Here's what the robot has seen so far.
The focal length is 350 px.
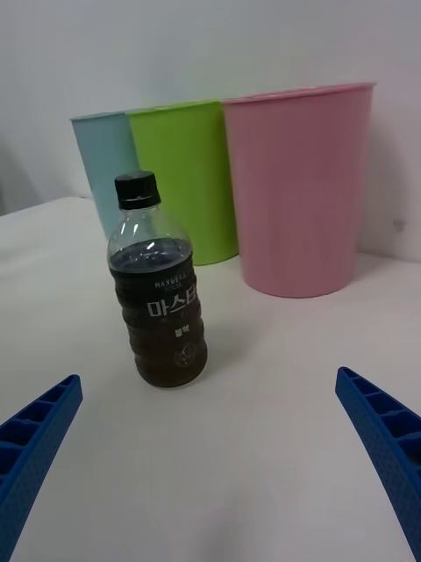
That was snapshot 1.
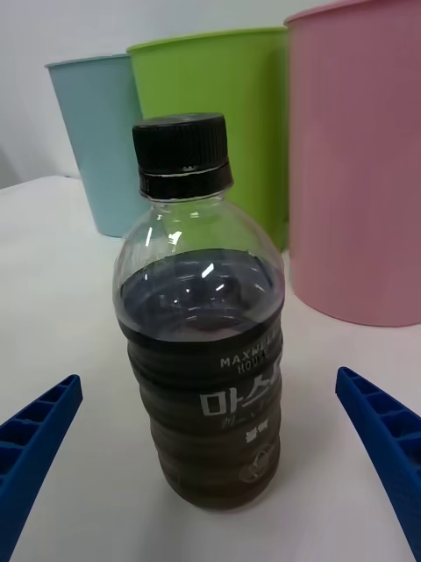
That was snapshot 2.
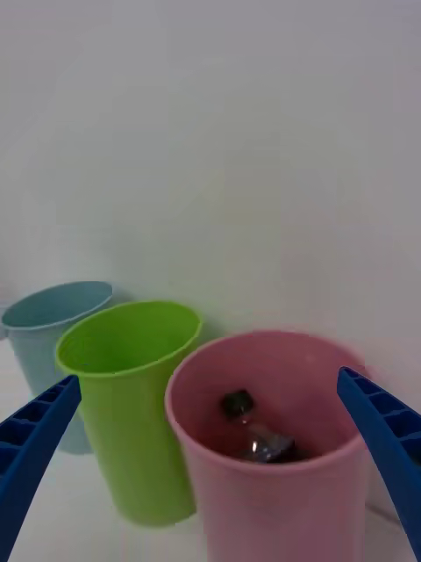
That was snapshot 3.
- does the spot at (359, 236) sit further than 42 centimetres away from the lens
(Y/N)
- N
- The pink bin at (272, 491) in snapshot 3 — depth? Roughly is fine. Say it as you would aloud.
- twenty-one centimetres
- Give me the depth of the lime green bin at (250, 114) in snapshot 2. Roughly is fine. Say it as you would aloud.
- thirty-one centimetres
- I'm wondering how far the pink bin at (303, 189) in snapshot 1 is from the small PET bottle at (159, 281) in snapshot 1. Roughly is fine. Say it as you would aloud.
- nineteen centimetres
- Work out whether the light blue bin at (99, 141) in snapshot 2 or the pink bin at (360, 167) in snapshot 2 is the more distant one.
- the light blue bin
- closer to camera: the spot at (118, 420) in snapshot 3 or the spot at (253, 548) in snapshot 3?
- the spot at (253, 548) in snapshot 3
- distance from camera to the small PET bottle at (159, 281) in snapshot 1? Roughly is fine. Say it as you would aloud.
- twenty-six centimetres
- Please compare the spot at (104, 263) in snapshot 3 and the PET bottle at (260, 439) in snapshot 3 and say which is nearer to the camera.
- the PET bottle at (260, 439) in snapshot 3
